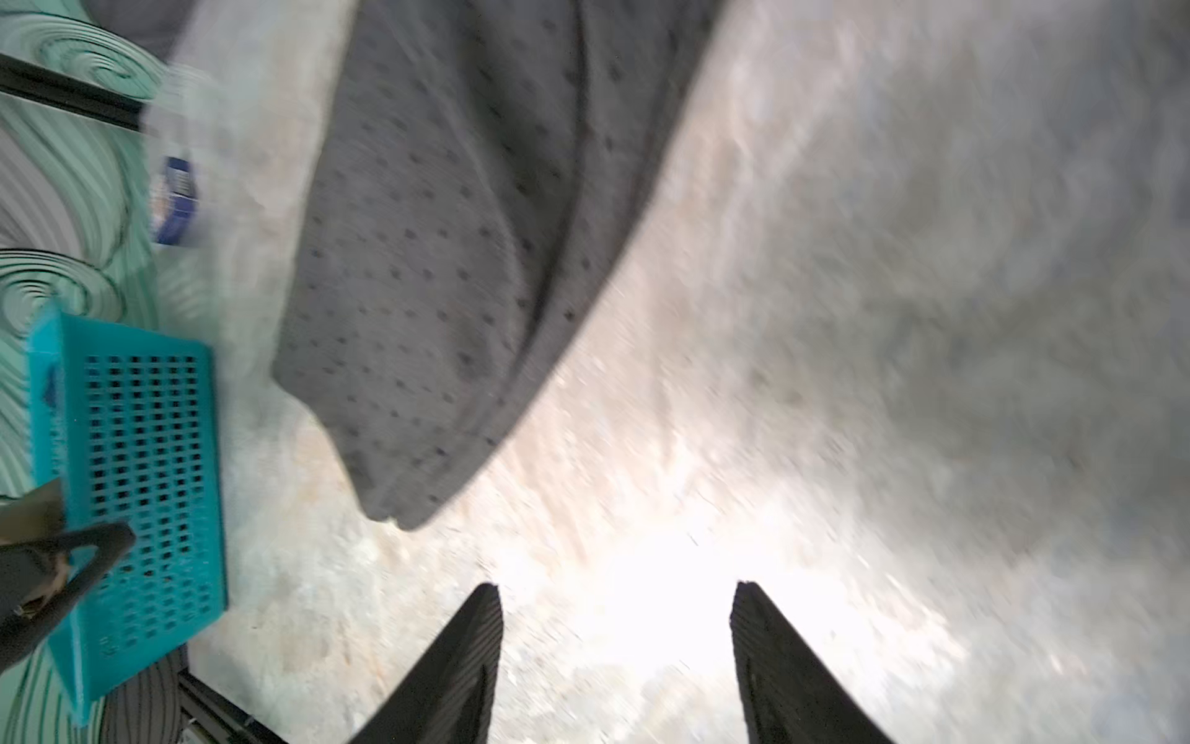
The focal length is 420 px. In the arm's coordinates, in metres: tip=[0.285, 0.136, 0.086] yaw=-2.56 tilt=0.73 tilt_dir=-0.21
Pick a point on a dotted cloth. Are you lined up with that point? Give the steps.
Dotted cloth: at (506, 106)
Spot straight below the gripper: (713, 516)
Offset right in the image ≈ -0.090 m
Offset up in the image ≈ 0.168 m
Image right, in the arm's axes = (cos(yaw), sin(yaw)) = (cos(-2.56), sin(-2.56)) = (-0.836, -0.549)
Image up, in the arm's axes = (-sin(yaw), cos(yaw)) = (0.549, -0.836)
Move = offset right * image right + offset up * image up = -0.090 * (-0.836, -0.549) + 0.168 * (0.549, -0.836) = (0.167, -0.091) m
New position = tip + move = (0.285, 0.136) + (0.167, -0.091) = (0.452, 0.045) m
Distance to move = sqrt(0.167^2 + (-0.091)^2) = 0.190 m
Lined up (within 0.02 m)? 0.190 >= 0.02, so no
